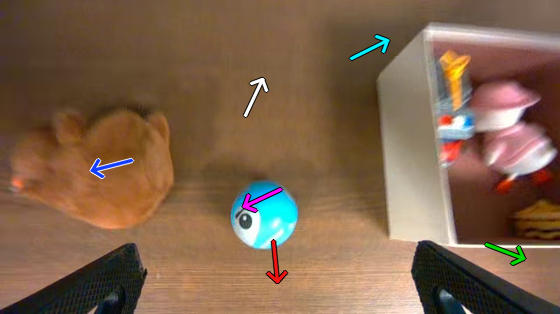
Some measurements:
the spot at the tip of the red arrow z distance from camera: 27.4 centimeters.
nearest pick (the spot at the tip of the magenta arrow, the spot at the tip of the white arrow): The spot at the tip of the magenta arrow.
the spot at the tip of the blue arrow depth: 19.8 centimeters.
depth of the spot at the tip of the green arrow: 31.6 centimeters.
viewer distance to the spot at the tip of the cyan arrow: 35.0 centimeters.
